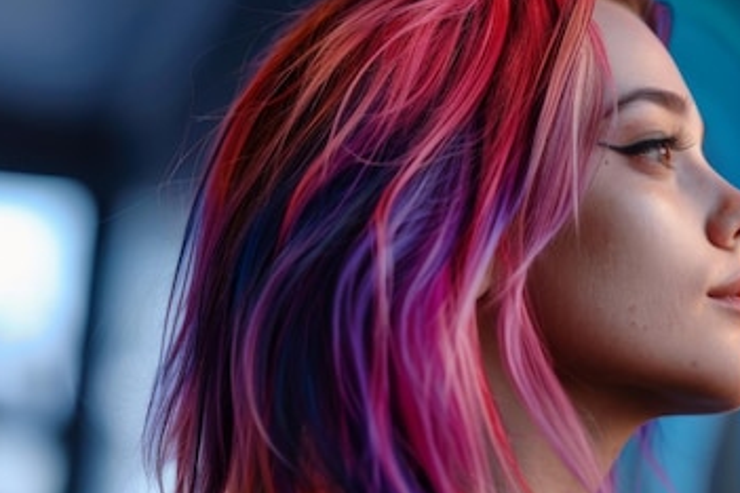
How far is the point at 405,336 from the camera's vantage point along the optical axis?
1.25m

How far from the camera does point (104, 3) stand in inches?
222

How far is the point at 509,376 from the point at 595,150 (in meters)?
0.17

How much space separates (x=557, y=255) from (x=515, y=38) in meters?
0.16

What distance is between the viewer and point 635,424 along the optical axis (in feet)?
4.52

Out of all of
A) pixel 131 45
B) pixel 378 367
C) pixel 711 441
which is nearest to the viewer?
pixel 378 367

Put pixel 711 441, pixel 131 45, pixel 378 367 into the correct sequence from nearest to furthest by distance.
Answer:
pixel 378 367
pixel 711 441
pixel 131 45

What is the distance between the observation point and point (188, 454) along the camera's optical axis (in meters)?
1.41

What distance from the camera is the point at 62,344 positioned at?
6.40 m

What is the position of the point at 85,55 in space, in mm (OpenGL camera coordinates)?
(-873, 585, -6089)

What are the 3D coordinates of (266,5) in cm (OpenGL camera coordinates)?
(-23, 53, -433)

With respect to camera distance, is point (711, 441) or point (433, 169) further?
point (711, 441)

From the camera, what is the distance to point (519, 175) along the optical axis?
4.38 feet

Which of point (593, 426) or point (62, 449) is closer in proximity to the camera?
point (593, 426)

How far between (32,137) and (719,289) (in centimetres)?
544

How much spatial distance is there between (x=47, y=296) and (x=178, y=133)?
1292 mm

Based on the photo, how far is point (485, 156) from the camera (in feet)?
4.35

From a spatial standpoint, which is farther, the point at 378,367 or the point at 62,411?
the point at 62,411

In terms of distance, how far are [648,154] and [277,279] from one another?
29cm

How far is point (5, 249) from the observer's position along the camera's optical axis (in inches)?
248

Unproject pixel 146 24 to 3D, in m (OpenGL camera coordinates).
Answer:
(-0.63, 0.63, -5.61)

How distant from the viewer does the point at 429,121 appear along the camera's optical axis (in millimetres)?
1336

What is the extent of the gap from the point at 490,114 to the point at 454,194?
0.07m
